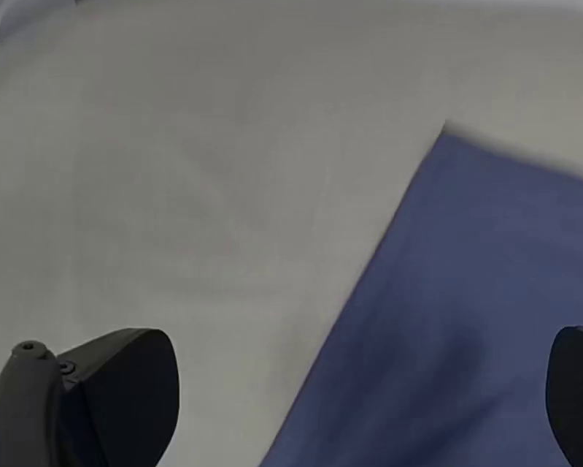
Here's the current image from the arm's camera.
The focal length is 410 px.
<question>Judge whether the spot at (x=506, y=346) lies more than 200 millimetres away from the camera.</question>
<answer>Yep</answer>
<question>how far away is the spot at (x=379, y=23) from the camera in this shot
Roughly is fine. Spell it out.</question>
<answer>Seven hundred thirty millimetres</answer>
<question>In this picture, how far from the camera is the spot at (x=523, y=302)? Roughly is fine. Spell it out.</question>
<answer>Three hundred sixteen millimetres</answer>
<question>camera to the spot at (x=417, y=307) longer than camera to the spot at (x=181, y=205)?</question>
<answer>Nope</answer>
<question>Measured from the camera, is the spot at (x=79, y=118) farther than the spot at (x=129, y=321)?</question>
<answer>Yep</answer>
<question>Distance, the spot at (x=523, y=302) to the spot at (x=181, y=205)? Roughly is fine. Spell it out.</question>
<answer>Three hundred forty-one millimetres</answer>
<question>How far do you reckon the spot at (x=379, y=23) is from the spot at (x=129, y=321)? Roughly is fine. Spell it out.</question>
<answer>Seven hundred millimetres</answer>
